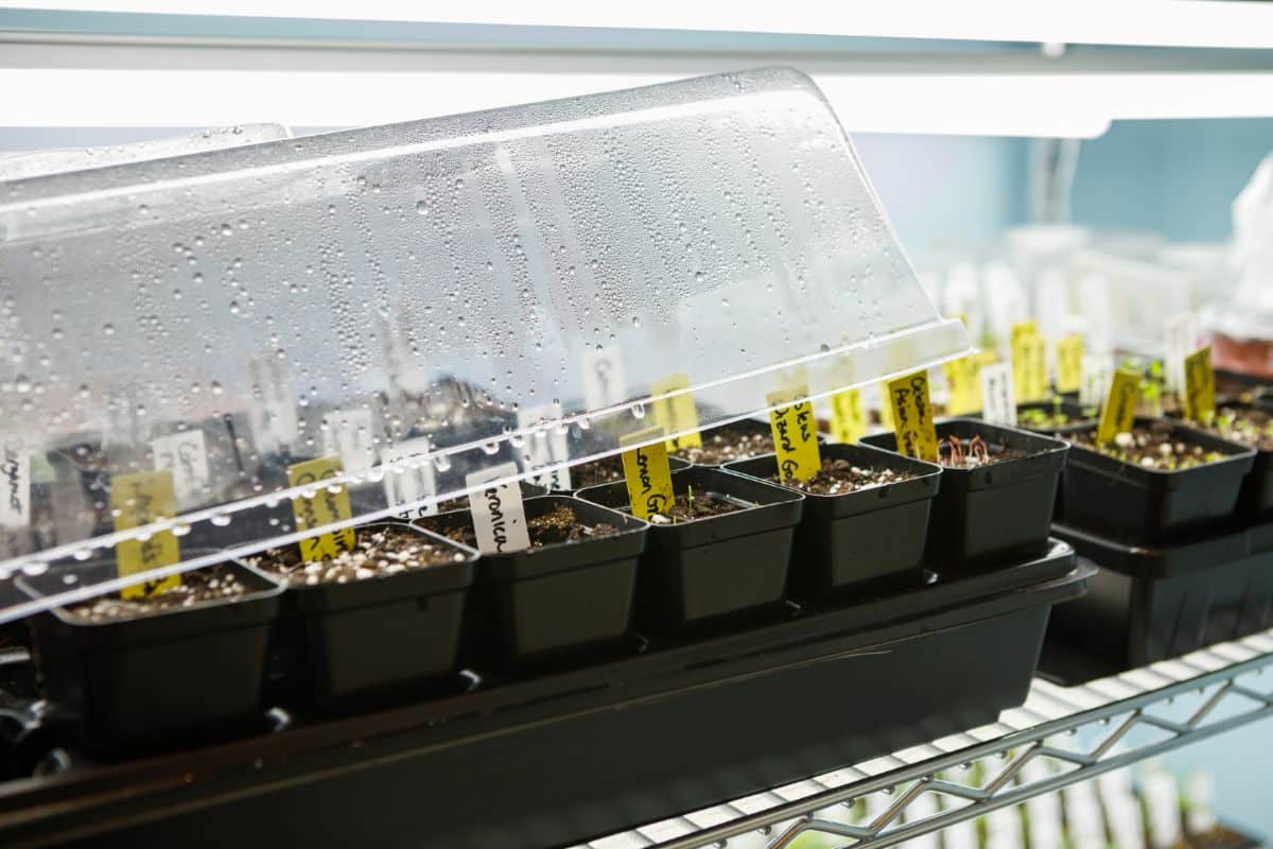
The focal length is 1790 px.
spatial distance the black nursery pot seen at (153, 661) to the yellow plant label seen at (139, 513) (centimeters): 5.7
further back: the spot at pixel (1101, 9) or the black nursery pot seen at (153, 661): spot at pixel (1101, 9)
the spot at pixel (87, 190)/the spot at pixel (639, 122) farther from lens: spot at pixel (639, 122)
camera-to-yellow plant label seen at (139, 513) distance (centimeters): 67.9
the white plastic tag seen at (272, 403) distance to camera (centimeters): 71.0
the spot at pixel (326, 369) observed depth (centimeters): 72.3
